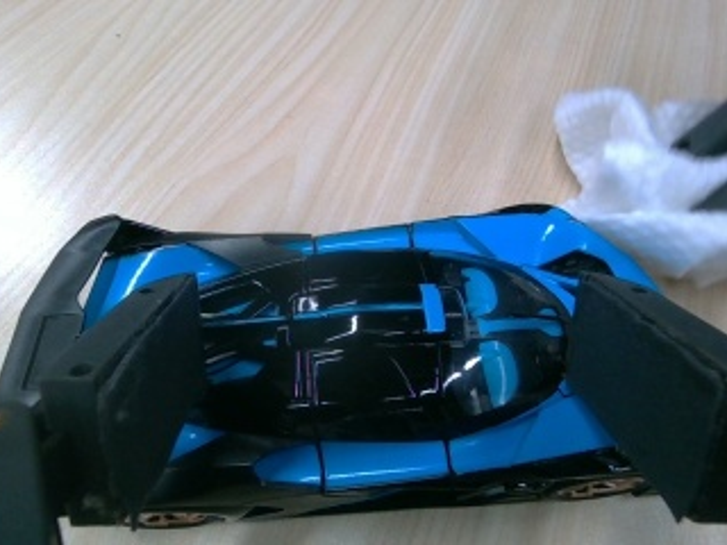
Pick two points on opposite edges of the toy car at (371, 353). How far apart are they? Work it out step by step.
Actual size ≈ 5.7 cm
Edge pixels: (365, 229), (379, 506)
Size in pixels = sqrt((379 - 365)^2 + (506 - 229)^2) = 277 px
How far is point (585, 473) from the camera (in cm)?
8.7
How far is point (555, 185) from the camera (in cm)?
16.2
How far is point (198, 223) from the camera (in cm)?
16.4
